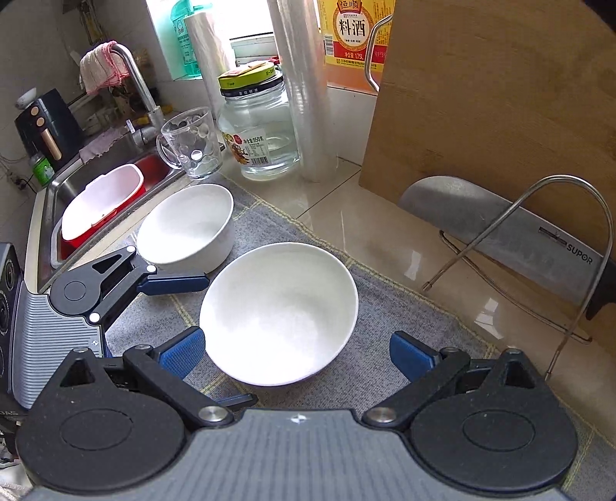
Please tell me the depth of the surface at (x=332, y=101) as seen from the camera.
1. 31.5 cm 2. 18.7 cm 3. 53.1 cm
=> 1.
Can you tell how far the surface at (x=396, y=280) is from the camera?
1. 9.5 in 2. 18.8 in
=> 1.
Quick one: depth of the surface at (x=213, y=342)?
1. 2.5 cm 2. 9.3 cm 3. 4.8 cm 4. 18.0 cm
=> 4.
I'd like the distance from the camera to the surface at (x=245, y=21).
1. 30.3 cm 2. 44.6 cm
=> 2.
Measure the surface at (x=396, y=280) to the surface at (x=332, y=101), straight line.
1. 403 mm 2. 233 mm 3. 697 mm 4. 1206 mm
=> 2.
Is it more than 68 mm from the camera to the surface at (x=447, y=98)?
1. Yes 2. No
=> 1.
